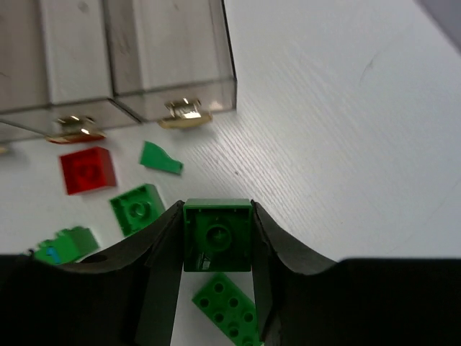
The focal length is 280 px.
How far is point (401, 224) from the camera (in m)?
0.230
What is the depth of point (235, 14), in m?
0.241
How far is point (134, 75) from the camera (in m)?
0.220
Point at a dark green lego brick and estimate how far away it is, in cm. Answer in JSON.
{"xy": [220, 299], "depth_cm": 22.0}
